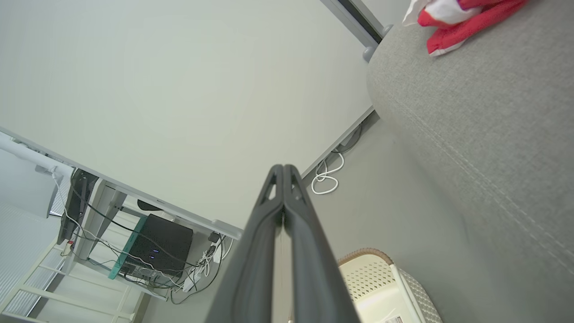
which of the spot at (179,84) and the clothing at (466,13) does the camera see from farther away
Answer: The spot at (179,84) is further away.
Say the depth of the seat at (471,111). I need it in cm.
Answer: Roughly 19 cm.
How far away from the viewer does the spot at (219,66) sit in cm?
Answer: Somewhere near 66 cm.
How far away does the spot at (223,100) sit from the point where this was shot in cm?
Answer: Roughly 72 cm from the viewpoint.
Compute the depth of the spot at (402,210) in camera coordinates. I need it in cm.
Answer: The camera is 58 cm from the spot at (402,210).
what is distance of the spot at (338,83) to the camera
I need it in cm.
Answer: Roughly 72 cm from the viewpoint.
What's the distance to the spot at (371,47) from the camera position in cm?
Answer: It's roughly 66 cm from the lens.
